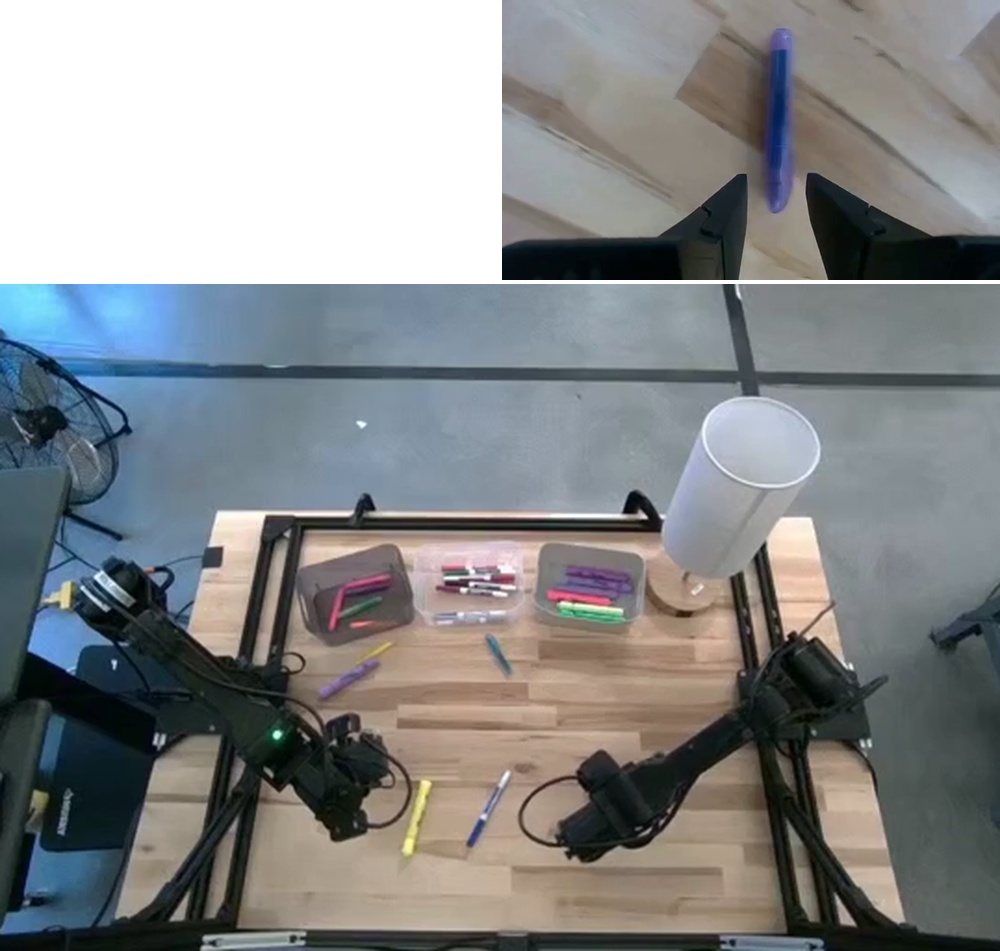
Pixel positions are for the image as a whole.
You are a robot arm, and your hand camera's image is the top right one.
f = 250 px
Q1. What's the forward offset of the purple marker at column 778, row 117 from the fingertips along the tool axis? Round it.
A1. Approx. 2 centimeters

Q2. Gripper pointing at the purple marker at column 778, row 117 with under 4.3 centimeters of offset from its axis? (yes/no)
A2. Yes

